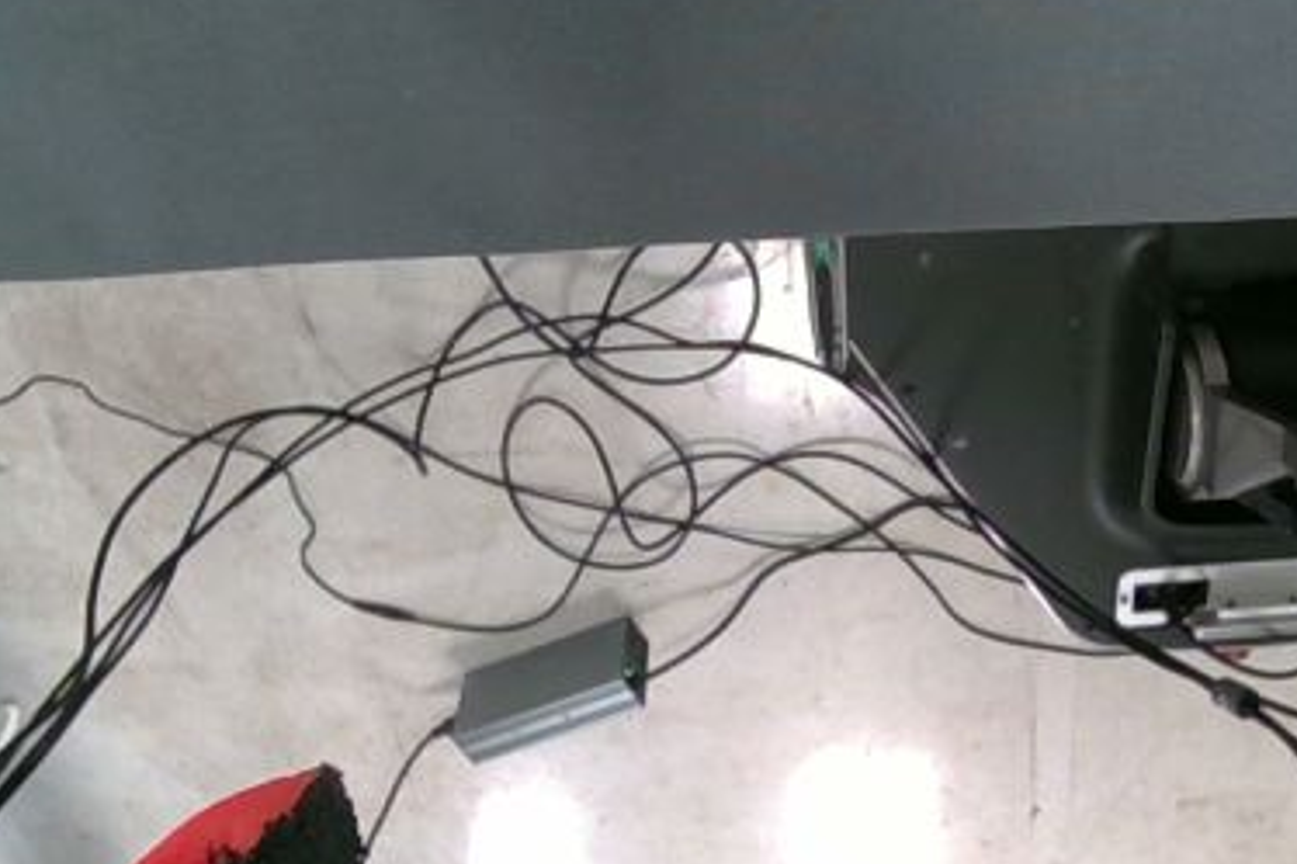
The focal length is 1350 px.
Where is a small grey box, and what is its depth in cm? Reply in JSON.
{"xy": [587, 678], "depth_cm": 140.7}
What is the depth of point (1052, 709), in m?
1.58
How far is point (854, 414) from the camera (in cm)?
131.2
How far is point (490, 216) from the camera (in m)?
0.23
